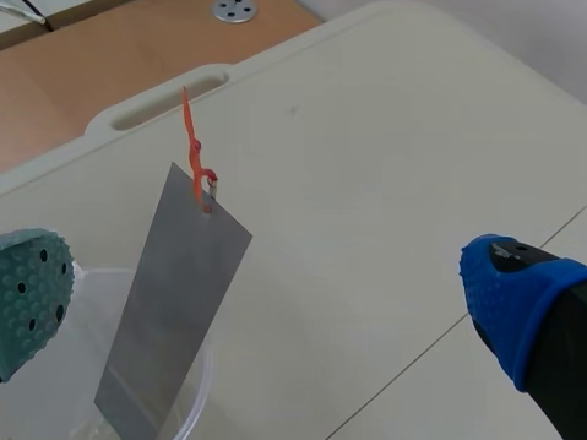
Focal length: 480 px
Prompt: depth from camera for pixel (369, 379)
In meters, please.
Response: 0.26 m.

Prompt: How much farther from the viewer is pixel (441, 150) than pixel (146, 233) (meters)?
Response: 0.05 m.

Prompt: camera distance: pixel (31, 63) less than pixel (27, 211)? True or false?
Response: False.

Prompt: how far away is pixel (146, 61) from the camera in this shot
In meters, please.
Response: 0.75 m.

